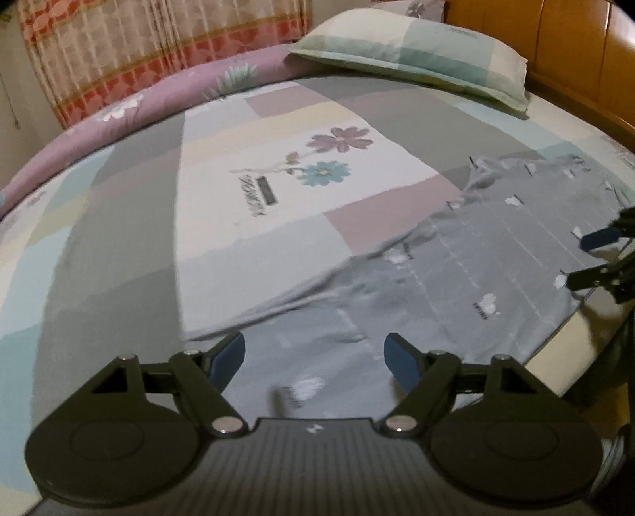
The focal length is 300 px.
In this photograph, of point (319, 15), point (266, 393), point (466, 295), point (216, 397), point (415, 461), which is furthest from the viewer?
point (319, 15)

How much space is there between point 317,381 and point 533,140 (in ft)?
1.893

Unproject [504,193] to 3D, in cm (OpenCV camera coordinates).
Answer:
(23.9, -9.6, 31.1)

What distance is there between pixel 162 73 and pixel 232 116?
1870 millimetres

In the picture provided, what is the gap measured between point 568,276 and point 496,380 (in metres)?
0.256

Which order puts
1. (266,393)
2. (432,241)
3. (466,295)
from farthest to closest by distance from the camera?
(432,241) → (466,295) → (266,393)

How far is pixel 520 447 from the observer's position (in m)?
0.043

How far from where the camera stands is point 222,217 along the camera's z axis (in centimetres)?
34.6

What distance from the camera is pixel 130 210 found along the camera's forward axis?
40.0 centimetres

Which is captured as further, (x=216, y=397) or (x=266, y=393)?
(x=266, y=393)

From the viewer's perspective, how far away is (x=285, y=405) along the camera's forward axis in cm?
19.3

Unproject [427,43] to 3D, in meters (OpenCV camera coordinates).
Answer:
(0.292, -0.585, 0.561)

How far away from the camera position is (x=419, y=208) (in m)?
0.315

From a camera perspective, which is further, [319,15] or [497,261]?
[319,15]

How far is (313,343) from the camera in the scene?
0.221 metres

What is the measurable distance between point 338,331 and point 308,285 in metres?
0.051

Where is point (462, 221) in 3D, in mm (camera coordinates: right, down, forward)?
(155, -50, 284)

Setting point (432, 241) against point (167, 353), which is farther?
point (432, 241)

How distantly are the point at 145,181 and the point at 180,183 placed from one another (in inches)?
3.79

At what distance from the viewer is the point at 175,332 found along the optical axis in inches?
9.60

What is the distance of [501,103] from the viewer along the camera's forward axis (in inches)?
22.14

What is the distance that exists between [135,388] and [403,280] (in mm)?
221

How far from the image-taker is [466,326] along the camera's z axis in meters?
0.210
